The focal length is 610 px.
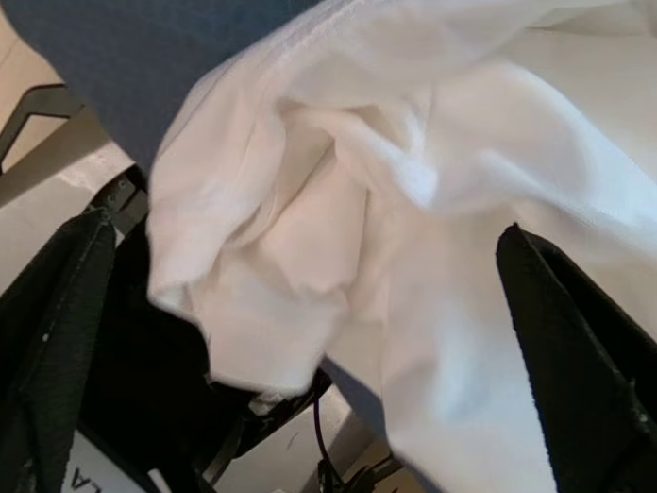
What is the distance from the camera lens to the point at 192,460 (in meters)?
0.43

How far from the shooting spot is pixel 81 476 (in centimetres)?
33.4

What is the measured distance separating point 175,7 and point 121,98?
4.9 cm

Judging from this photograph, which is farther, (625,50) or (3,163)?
(3,163)

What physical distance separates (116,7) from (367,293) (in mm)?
144

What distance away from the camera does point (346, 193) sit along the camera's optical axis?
7.53 inches

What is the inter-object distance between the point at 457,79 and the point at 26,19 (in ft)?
0.61

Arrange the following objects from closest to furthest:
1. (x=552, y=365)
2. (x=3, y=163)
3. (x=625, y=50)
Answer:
1. (x=552, y=365)
2. (x=625, y=50)
3. (x=3, y=163)

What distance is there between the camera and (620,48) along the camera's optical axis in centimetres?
18.0

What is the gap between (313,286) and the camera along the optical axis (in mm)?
202

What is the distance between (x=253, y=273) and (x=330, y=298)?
0.03m

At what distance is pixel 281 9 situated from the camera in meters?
0.21

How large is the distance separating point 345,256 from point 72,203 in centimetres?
48.0

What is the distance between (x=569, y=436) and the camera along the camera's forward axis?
10.0 centimetres

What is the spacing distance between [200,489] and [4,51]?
0.78m

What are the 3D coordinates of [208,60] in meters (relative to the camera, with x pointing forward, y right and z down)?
(0.222, -0.045, -0.069)

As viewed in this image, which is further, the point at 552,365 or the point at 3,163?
the point at 3,163

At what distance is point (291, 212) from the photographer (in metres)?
0.20

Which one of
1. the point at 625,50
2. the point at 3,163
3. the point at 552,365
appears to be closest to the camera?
the point at 552,365

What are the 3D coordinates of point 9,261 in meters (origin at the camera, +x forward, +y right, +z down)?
(0.642, -0.358, 0.016)

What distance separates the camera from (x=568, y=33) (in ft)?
0.59

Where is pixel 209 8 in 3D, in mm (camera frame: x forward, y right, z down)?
(214, -43, -85)
